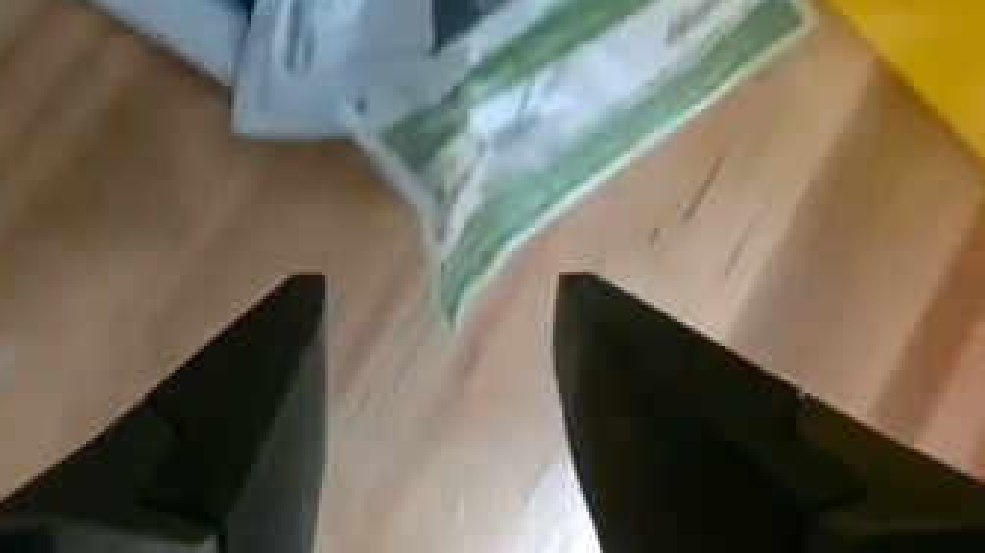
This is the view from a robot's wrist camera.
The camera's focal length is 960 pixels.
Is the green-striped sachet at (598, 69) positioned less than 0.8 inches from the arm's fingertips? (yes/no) no
